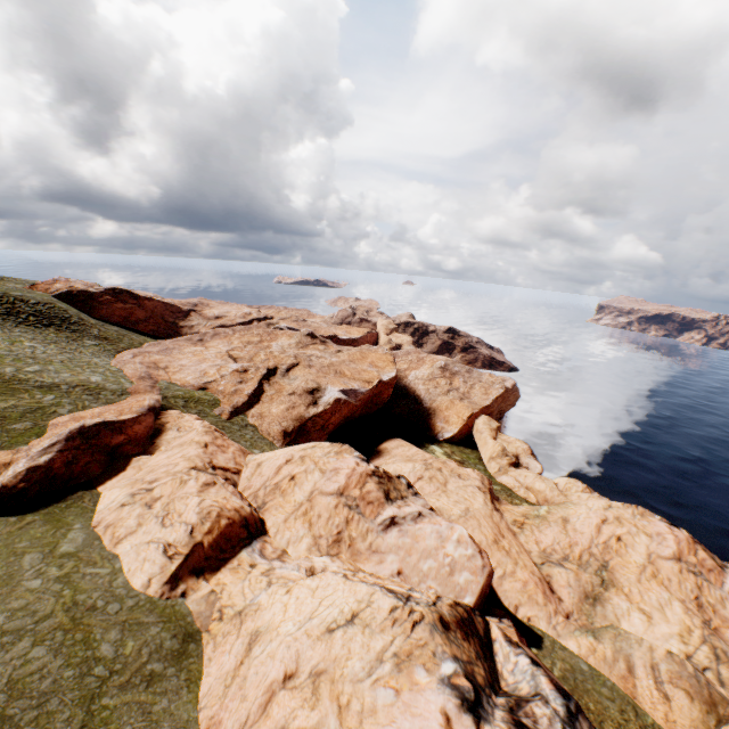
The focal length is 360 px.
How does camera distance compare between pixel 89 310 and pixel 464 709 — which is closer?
pixel 464 709

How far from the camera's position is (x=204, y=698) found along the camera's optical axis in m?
13.2

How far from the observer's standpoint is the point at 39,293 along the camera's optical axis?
185ft

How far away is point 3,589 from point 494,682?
19.4 meters

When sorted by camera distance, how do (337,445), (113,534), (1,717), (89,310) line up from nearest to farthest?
(1,717)
(113,534)
(337,445)
(89,310)

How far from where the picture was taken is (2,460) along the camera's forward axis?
70.9 ft

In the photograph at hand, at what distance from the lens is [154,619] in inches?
608

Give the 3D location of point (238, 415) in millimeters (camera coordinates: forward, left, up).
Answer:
(40562, 14007, -5641)

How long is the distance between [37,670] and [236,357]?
46388 mm

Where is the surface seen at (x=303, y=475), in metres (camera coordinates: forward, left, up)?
(25.42, 4.25, -7.75)

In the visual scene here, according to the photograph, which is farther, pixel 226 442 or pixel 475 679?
pixel 226 442

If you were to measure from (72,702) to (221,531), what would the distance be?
806cm

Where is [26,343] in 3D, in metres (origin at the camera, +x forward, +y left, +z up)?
(41.34, 38.31, 2.39)

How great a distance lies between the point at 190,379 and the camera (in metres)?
44.4

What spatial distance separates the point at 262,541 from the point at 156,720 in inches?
359

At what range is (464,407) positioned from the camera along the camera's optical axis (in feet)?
193

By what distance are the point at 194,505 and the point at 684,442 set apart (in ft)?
272

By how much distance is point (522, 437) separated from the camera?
62.5 m

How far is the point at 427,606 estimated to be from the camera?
13.5 metres

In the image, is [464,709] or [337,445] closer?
[464,709]

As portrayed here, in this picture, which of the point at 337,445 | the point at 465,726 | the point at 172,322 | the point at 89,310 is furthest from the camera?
the point at 172,322

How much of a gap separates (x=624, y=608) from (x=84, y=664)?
99.1 ft

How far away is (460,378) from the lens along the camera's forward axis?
6912 cm
